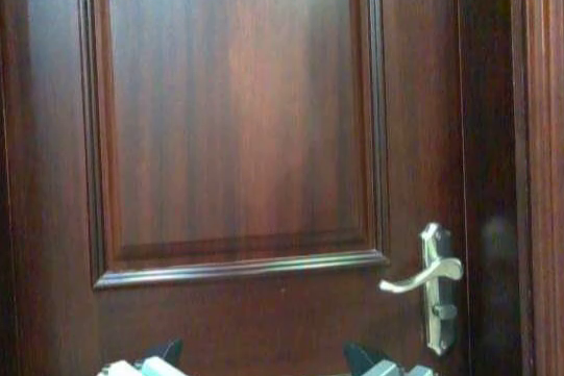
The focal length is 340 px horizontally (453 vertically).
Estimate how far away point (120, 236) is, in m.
0.539
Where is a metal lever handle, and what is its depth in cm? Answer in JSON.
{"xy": [444, 268], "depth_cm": 49.0}
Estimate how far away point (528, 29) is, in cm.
42.9
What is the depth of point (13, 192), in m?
0.532
